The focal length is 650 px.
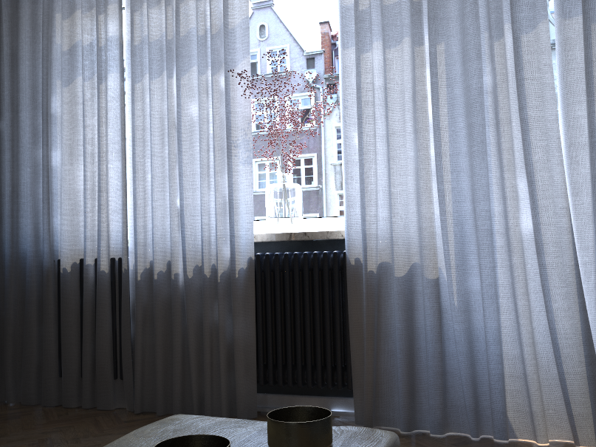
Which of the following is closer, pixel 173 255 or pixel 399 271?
pixel 399 271

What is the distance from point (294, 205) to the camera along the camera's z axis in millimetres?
3097

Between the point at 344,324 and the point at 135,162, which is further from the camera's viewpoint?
the point at 135,162

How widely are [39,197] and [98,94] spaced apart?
644 millimetres

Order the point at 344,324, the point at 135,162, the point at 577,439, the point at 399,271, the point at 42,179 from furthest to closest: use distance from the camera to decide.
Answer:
the point at 42,179 > the point at 135,162 > the point at 344,324 > the point at 399,271 > the point at 577,439

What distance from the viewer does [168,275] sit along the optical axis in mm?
3121

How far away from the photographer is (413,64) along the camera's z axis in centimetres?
269

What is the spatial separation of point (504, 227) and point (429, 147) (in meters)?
0.44

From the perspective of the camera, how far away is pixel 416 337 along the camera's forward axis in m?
2.69

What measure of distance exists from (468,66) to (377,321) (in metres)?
1.11

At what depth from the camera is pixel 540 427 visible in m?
2.44

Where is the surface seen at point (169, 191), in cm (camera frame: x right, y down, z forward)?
(-60, -15, 308)

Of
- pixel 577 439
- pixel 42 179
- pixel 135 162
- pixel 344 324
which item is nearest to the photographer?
pixel 577 439

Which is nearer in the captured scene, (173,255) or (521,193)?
(521,193)

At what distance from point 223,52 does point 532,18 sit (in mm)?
1367

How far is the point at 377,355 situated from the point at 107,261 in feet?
4.61

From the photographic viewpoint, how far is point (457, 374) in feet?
8.60

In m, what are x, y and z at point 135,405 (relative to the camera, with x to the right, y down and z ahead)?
(-0.77, 0.86, 3.11)

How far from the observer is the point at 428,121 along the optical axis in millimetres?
2661

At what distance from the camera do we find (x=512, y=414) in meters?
2.51

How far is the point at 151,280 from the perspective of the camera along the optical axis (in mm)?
3159

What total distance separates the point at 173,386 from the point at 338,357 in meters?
0.80

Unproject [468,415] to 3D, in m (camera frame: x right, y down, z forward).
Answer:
(0.67, 0.75, 2.55)
